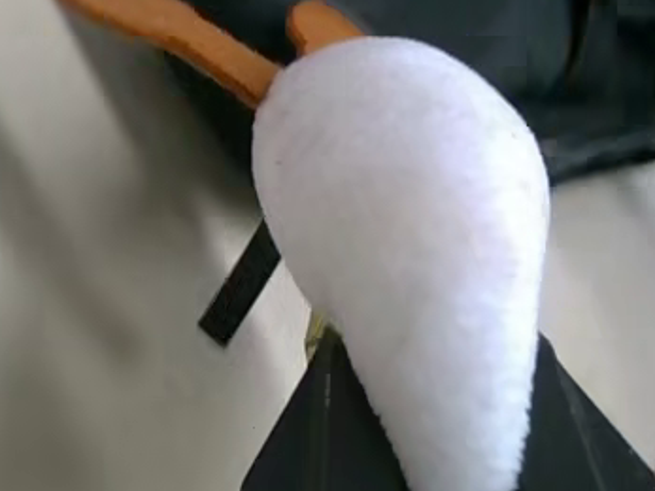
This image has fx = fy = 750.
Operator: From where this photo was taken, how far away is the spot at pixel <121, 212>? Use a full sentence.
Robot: The spot at pixel <121, 212> lies at roughly 6.5 inches from the camera.
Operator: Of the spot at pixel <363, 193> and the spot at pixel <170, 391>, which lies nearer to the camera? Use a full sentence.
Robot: Comparing how far the spot at pixel <363, 193> and the spot at pixel <170, 391> are from the camera, the nearer is the spot at pixel <363, 193>.
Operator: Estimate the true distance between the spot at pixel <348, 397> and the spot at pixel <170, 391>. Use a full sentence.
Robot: From the spot at pixel <348, 397> to the spot at pixel <170, 391> it is 3.7 inches.
